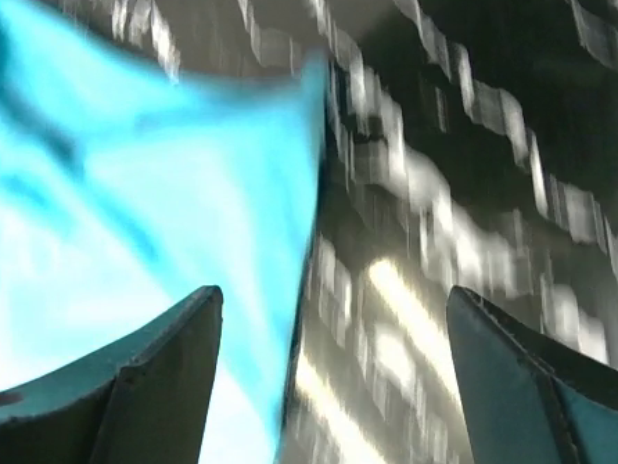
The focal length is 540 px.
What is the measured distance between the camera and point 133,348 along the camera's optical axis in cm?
10.1

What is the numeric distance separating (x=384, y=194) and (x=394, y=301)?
0.145ft

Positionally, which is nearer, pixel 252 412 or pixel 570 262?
pixel 570 262

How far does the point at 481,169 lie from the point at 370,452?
0.463 feet

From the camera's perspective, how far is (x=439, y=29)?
17.3 centimetres

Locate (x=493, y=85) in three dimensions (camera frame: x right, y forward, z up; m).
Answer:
(0.060, 0.172, 0.048)

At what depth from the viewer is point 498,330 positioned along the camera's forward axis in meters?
0.107

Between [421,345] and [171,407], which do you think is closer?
[171,407]

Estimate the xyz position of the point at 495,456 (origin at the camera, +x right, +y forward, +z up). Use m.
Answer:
(0.037, 0.105, -0.044)

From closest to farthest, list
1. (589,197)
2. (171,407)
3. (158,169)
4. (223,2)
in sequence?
(171,407)
(589,197)
(223,2)
(158,169)

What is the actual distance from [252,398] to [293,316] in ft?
0.183

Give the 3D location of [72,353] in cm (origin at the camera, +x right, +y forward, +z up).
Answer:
(-12.2, 28.7, -6.3)

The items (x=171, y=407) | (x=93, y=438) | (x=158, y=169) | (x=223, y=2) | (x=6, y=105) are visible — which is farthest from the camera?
(x=6, y=105)

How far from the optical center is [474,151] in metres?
0.182

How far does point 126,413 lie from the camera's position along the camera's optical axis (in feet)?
0.277

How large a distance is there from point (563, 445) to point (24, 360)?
11.93 inches

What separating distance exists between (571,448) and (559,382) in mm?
12

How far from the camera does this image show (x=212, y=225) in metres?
0.230

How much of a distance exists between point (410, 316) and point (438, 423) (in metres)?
0.050

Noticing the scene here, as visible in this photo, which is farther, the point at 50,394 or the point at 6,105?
the point at 6,105

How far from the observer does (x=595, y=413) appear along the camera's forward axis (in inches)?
2.53

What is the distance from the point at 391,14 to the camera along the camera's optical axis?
0.178 meters

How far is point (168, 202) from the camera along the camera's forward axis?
23.3 centimetres
